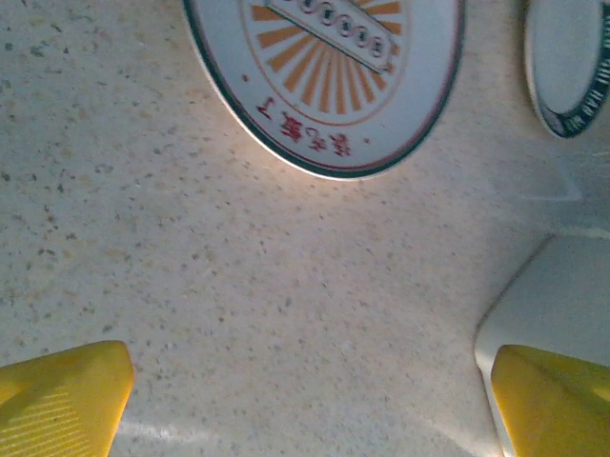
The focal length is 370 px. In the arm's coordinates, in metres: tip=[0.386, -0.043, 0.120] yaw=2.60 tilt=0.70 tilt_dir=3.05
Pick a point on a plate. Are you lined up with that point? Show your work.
Plate: pixel (339, 85)
Spot straight below the gripper: (178, 267)
Offset right in the image: about 0.091 m
Offset up in the image: about 0.091 m
Image right, in the arm's axes = (cos(yaw), sin(yaw)) = (cos(2.60), sin(2.60)) = (-0.857, 0.516)
Image up, in the arm's axes = (-sin(yaw), cos(yaw)) = (-0.516, -0.857)
Move = offset right * image right + offset up * image up = 0.091 * (-0.857, 0.516) + 0.091 * (-0.516, -0.857) = (-0.125, -0.031) m
Goal = tip + move = (0.386, -0.043) + (-0.125, -0.031) = (0.261, -0.074) m
Distance to move = sqrt((-0.125)^2 + (-0.031)^2) = 0.129 m
Lined up (within 0.02 m)? 0.129 >= 0.02, so no
